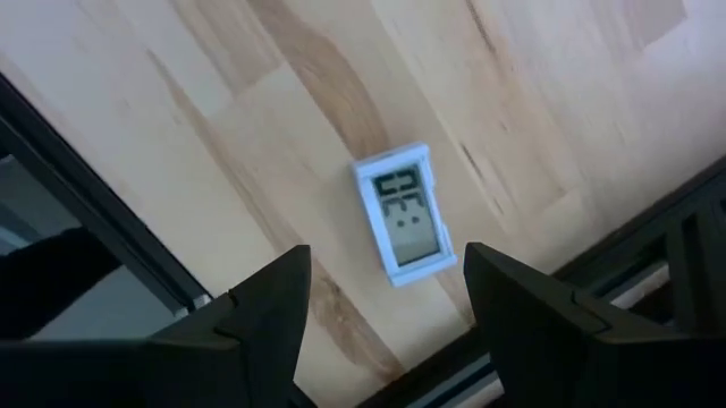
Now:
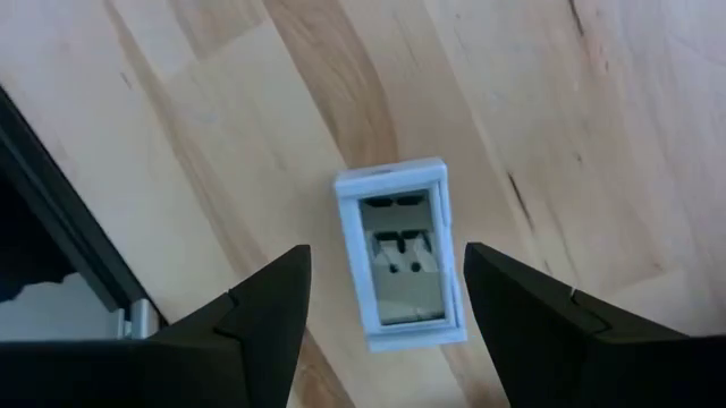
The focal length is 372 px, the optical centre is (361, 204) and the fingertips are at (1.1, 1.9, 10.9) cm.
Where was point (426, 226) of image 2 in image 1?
[418, 189]
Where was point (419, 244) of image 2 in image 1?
[415, 202]
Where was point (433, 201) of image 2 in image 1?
[421, 171]
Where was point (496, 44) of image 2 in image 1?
[442, 63]
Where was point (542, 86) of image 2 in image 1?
[474, 86]
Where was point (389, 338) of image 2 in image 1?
[405, 275]
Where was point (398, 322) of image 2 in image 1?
[410, 261]
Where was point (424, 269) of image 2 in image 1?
[421, 220]
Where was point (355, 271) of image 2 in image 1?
[375, 231]
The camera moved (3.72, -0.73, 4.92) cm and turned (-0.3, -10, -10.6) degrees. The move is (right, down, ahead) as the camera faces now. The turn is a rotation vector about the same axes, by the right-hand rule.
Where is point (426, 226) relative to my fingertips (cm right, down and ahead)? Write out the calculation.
Match in image 1: (418, 189)
Lens distortion: small
Without the rotation = (418, 189) rotated by (0.3, 10, 10.6) degrees = (489, 204)
Disparity in x = 489 - 426 = 63 px
Pixels from centre = 489 - 361 = 128 px
Depth = (focal length * move right - pixels from centre * move ahead) / disparity = (372 * 3.72 - 128 * 4.92) / 63 = (1383.84 - 629.76) / 63 = 754.08 / 63 = 12.0 cm
Right of the camera = (x - centre x) * depth / focal length = (426 - 361) * 12.0 / 372 = 2.1 cm
Down from the camera = (y - centre y) * depth / focal length = (226 - 204) * 12.0 / 372 = 0.7 cm
Offset = (right, down, depth) - fingertips = (2.1, 0.7, 12.0) - (1.1, 1.9, 10.9) = (1.0, -1.2, 1.1) cm
Would the fingertips close on that exact spot? maybe
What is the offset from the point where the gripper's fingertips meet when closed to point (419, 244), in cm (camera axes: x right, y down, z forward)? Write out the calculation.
Match in image 1: (415, 202)
Lens distortion: small
Without the rotation = (415, 202) rotated by (0.3, 10, 10.6) degrees = (483, 216)
Disparity in x = 483 - 419 = 64 px
Pixels from centre = 483 - 361 = 122 px
Depth = (focal length * move right - pixels from centre * move ahead) / disparity = (372 * 3.72 - 122 * 4.92) / 64 = (1383.84 - 600.24) / 64 = 783.6 / 64 = 12.2 cm
Right of the camera = (x - centre x) * depth / focal length = (419 - 361) * 12.2 / 372 = 1.9 cm
Down from the camera = (y - centre y) * depth / focal length = (244 - 204) * 12.2 / 372 = 1.3 cm
Offset = (right, down, depth) - fingertips = (1.9, 1.3, 12.2) - (1.1, 1.9, 10.9) = (0.8, -0.6, 1.3) cm
Would the fingertips close on that exact spot? maybe
